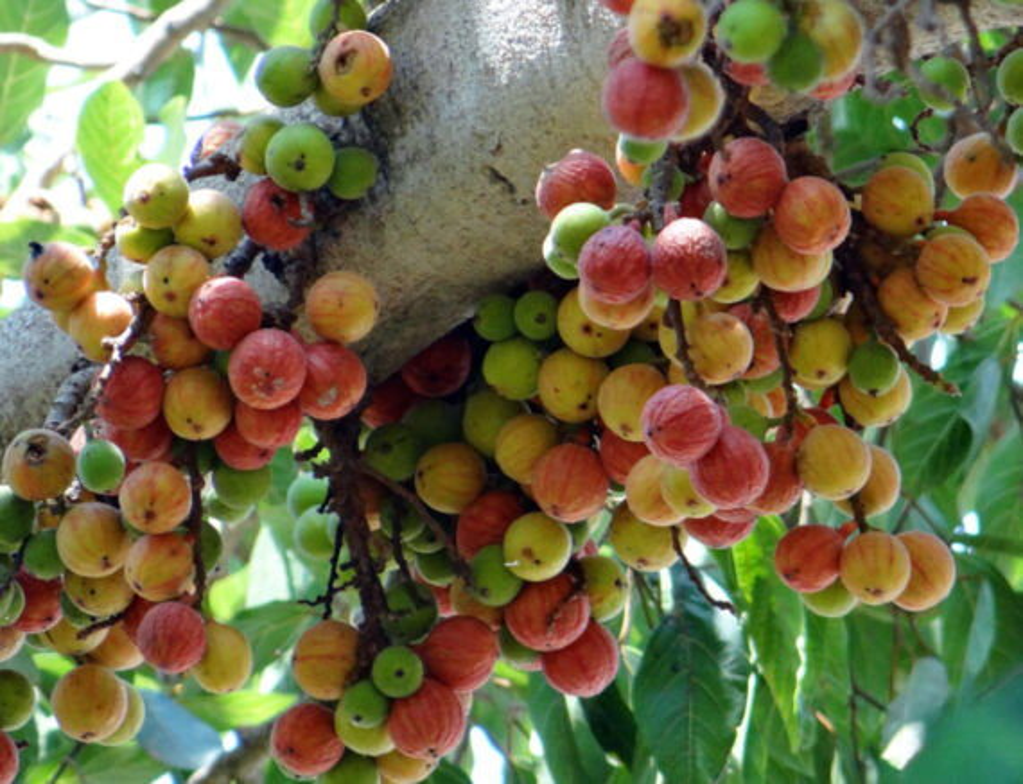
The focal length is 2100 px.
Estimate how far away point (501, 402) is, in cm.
89.8
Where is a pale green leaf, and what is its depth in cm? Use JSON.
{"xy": [110, 140], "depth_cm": 103.1}
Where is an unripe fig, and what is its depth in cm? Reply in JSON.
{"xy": [645, 99], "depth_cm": 70.1}
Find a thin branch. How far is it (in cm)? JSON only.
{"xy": [424, 515], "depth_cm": 88.0}
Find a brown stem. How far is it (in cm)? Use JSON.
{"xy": [196, 521], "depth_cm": 85.5}
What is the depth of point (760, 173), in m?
0.763
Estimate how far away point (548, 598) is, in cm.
86.7
